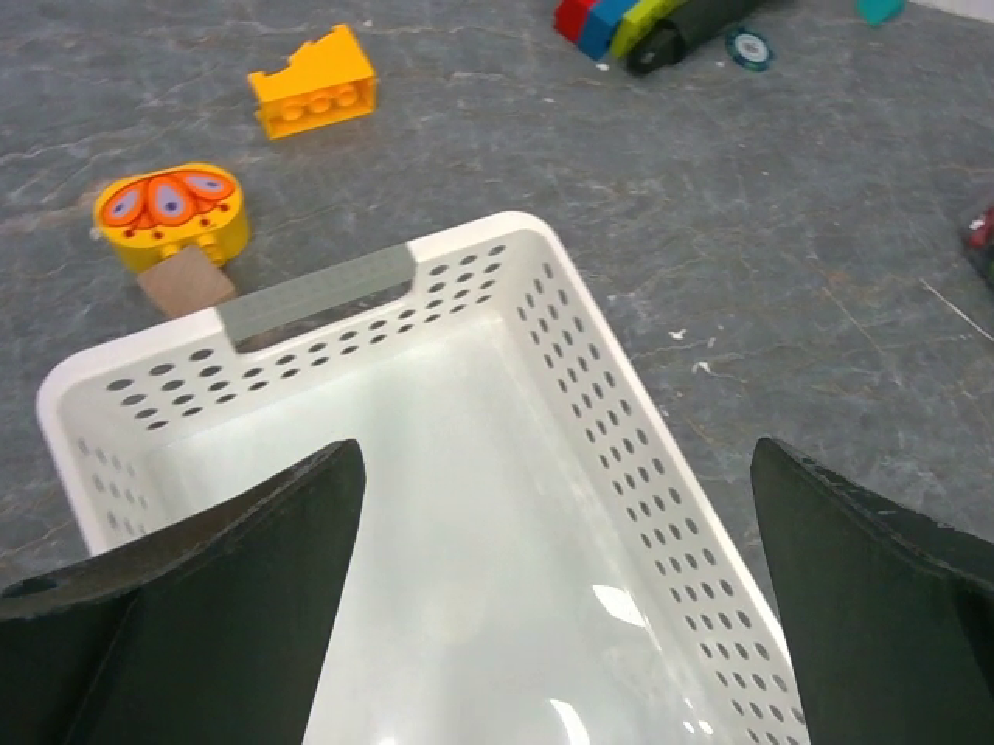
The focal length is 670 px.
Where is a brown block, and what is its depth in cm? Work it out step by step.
Location: (190, 284)
Edge pixels: (153, 303), (217, 268)
Apparent span = √((217 − 153)² + (303 − 268)²) = 73 px
Actual span ≈ 3.2 cm
Depth = focal length × actual span ÷ apparent span = 670 × 3.2 ÷ 73 = 29.4 cm
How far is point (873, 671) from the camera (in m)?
0.09
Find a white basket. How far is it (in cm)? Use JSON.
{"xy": [319, 297], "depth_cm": 27.0}
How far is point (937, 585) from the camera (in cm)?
7.6
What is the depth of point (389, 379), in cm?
34.7
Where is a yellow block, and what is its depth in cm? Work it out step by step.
Location: (309, 83)
Edge pixels: (257, 98), (370, 64)
Apparent span = √((370 − 257)² + (98 − 64)²) = 118 px
Actual span ≈ 6.4 cm
Depth = focal length × actual span ÷ apparent span = 670 × 6.4 ÷ 118 = 36.3 cm
